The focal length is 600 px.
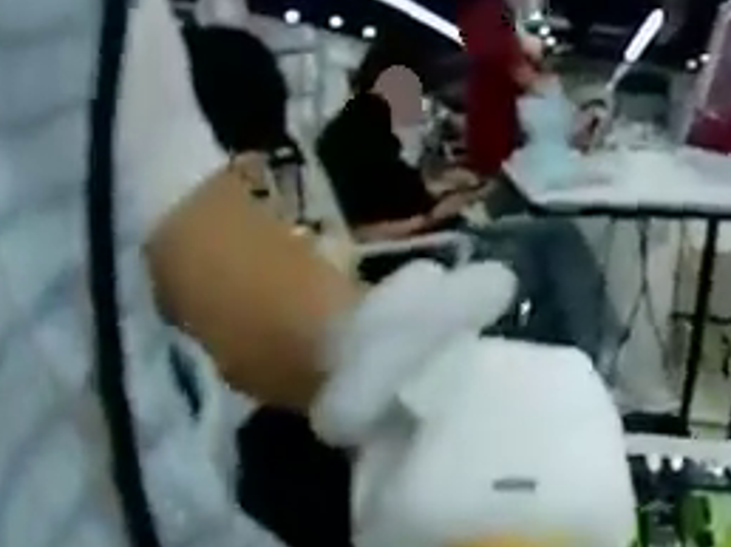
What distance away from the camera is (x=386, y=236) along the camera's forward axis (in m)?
1.507

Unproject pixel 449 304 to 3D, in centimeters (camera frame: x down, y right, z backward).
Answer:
(0.7, 1.9, -13.6)

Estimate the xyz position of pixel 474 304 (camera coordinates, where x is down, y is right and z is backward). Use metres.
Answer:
(0.007, 0.026, -0.139)

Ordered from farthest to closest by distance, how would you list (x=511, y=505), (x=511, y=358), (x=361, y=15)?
(x=361, y=15) > (x=511, y=358) > (x=511, y=505)

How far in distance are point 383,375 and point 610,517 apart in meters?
0.060

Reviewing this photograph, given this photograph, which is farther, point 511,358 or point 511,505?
point 511,358

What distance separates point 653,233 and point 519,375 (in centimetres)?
161.6

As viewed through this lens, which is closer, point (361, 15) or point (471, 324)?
point (471, 324)

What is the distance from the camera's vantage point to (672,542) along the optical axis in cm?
27.7

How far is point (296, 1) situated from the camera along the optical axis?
15.043 feet

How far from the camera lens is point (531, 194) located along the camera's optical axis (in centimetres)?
44.5

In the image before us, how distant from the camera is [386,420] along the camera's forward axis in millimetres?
138

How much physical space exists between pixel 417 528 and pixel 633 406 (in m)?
1.585

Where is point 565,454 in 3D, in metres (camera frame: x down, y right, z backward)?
(0.039, 0.043, -0.119)

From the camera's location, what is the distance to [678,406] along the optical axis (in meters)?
1.480

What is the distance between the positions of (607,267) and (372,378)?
1478mm

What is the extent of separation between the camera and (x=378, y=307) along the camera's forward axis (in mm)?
139

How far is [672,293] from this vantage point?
5.233ft

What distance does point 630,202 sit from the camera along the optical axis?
420mm

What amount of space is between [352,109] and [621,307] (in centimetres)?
90.9

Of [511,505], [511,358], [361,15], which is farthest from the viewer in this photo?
[361,15]

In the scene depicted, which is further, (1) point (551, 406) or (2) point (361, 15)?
(2) point (361, 15)
